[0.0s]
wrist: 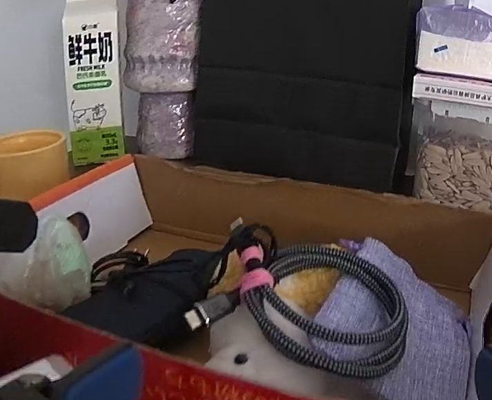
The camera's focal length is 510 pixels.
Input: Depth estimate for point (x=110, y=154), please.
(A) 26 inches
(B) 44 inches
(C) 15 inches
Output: (A)
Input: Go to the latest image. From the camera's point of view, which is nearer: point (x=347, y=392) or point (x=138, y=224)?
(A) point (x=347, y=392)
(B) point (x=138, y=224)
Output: (A)
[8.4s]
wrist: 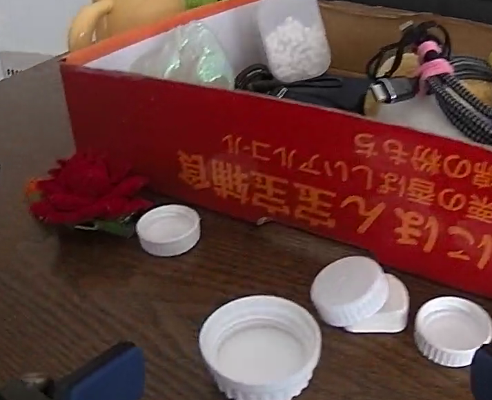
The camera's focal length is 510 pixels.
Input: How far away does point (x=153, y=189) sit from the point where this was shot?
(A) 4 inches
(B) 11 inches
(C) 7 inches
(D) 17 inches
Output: (B)
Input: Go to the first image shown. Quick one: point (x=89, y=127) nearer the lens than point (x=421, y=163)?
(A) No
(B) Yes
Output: (A)
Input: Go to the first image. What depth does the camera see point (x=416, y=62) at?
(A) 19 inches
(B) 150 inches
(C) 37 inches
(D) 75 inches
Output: (A)
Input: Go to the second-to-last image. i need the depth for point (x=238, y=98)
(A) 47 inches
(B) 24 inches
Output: (B)
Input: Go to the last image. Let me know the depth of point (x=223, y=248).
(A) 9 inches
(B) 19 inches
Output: (A)
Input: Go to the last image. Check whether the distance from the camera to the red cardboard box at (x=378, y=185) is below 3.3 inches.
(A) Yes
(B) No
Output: (B)
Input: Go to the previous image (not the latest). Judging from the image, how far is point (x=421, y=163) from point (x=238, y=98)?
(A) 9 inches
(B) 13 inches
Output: (A)
